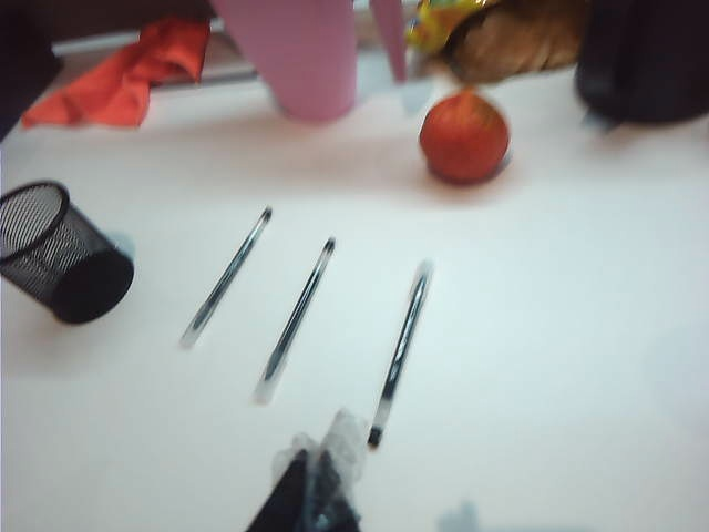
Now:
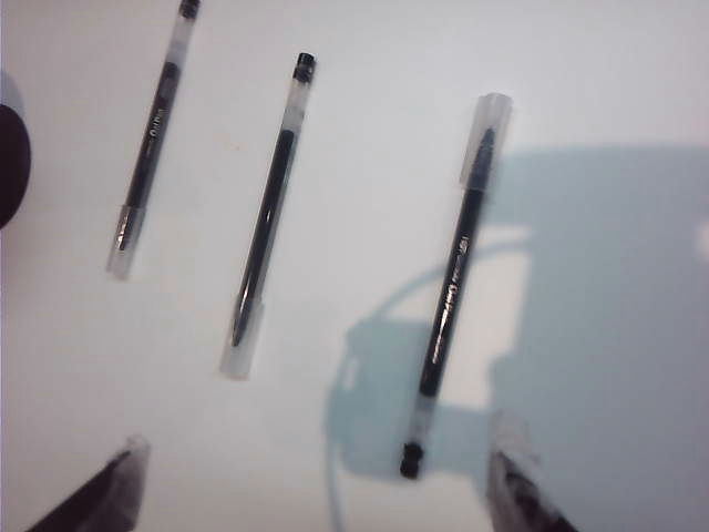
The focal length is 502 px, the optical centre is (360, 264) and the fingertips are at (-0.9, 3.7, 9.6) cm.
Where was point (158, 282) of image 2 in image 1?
[217, 347]
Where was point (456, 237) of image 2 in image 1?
[405, 320]
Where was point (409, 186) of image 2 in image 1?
[381, 299]
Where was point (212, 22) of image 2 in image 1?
[279, 223]
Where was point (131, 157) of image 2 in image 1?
[212, 281]
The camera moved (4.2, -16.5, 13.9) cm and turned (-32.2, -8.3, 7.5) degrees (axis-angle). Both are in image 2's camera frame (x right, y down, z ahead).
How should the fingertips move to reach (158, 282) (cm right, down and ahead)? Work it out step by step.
Same point in image 1: (217, 347)
Lens distortion: small
Without the rotation = (217, 347) rotated by (32.2, 8.3, -7.5) degrees = (282, 70)
Shift in y = 70 - 282 = -212 px
Pixels from centre = 70 - 264 = -194 px
Depth = (focal length * move down - pixels from centre * move ahead) / shift = (502 * (-16.5) - (-194) * 13.9) / (-212) = (-8283 - (-2696.6)) / (-212) = -5586.4 / (-212) = 26.4 cm
Right of the camera = (x - centre x) * depth / focal length = (158 - 360) * 26.4 / 502 = -10.6 cm
Down from the camera = (y - centre y) * depth / focal length = (282 - 264) * 26.4 / 502 = 0.9 cm
Offset = (right, down, depth) - fingertips = (-10.6, 0.9, 26.4) - (-0.9, 3.7, 9.6) = (-9.7, -2.8, 16.8) cm
If I closed now, would that point be between the fingertips? no
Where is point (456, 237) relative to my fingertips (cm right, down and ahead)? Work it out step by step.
Same point in image 1: (405, 320)
Lens distortion: small
Without the rotation = (405, 320) rotated by (32.2, 8.3, -7.5) degrees = (478, 6)
Shift in y = 6 - 237 = -231 px
Pixels from centre = 6 - 264 = -258 px
Depth = (focal length * move down - pixels from centre * move ahead) / shift = (502 * (-16.5) - (-258) * 13.9) / (-231) = (-8283 - (-3586.2)) / (-231) = -4696.8 / (-231) = 20.3 cm
Right of the camera = (x - centre x) * depth / focal length = (456 - 360) * 20.3 / 502 = 3.9 cm
Down from the camera = (y - centre y) * depth / focal length = (237 - 264) * 20.3 / 502 = -1.1 cm
Offset = (right, down, depth) - fingertips = (3.9, -1.1, 20.3) - (-0.9, 3.7, 9.6) = (4.8, -4.8, 10.7) cm
If I closed now, would that point be between the fingertips? no
